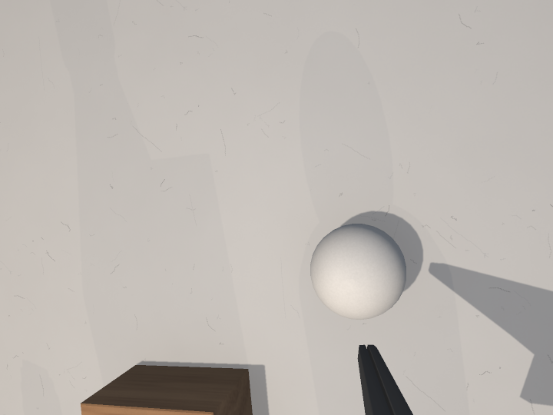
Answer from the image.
closer to camera (the ball @ 358,271 vs the surface at 169,41) = The ball @ 358,271.
closer to camera (the surface at 192,365 vs the surface at 379,153) = The surface at 379,153.
closer to camera (the surface at 98,131 vs the surface at 551,375) = The surface at 551,375.
the surface at 283,1 camera depth = 9 inches.
camera-to-surface at 414,154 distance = 8 inches.
the ball @ 358,271 distance from the surface at 551,375 = 4 inches.
measured distance the surface at 379,153 to the surface at 192,365 = 6 inches.
